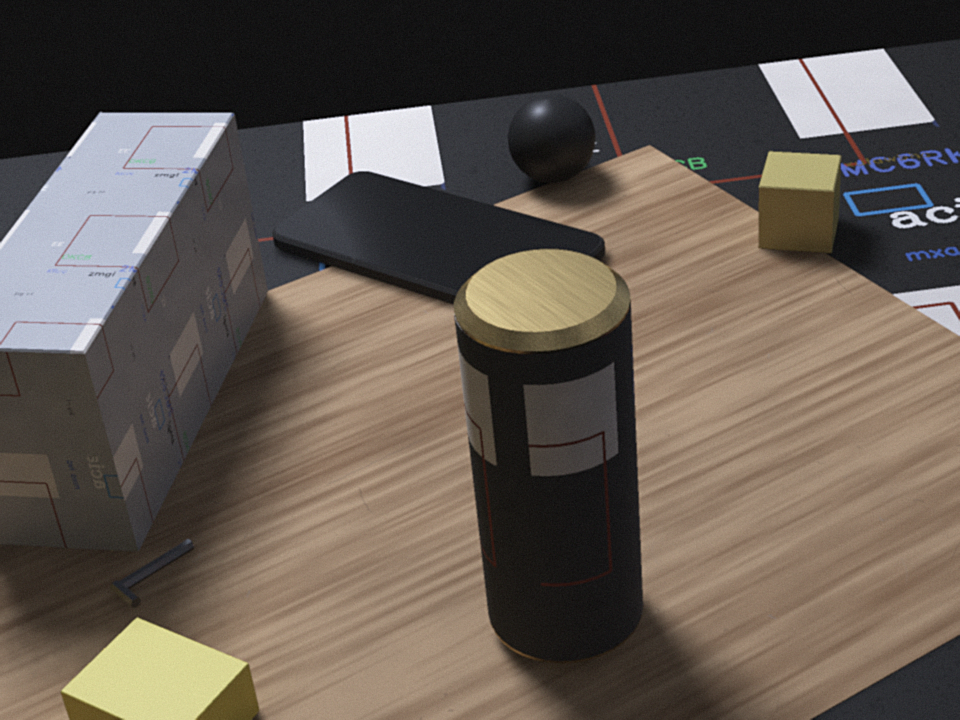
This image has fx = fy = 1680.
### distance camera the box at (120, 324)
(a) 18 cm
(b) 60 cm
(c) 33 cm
b

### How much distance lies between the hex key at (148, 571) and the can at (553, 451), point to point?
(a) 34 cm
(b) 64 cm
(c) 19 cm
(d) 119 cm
c

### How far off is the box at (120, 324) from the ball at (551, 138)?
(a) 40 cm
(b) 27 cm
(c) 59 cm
b

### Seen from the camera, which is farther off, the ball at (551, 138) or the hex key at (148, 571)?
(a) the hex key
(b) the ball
b

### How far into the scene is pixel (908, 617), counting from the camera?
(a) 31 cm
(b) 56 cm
b

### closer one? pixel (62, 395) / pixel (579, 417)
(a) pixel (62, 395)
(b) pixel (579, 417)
b

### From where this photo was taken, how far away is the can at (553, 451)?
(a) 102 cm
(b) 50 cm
b

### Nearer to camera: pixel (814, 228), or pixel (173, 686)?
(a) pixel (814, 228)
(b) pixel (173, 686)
b

